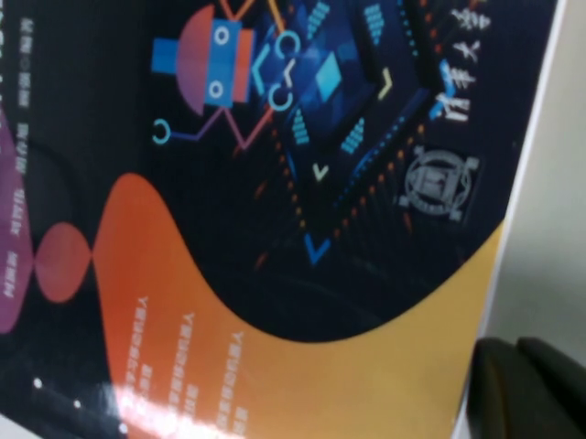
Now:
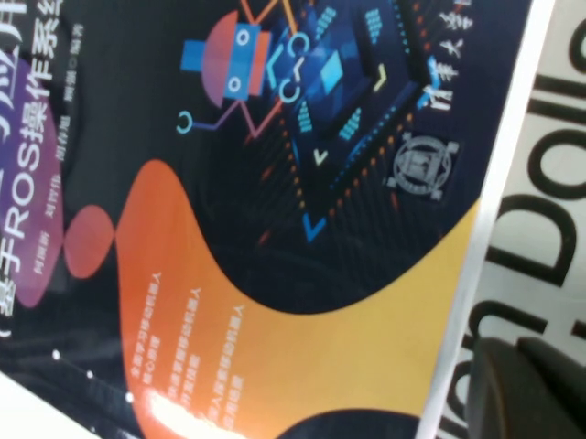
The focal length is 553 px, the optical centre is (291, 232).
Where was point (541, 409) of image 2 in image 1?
on the gripper
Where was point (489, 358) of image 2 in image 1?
on the gripper
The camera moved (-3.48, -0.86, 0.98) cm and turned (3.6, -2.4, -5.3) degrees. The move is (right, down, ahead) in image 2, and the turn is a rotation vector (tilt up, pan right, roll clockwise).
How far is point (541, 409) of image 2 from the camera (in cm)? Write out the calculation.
Same point in image 1: it moves with the camera, so can't triangulate
Depth ≈ 8.7 cm
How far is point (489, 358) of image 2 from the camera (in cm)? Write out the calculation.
Same point in image 1: it moves with the camera, so can't triangulate
Depth ≈ 10.6 cm
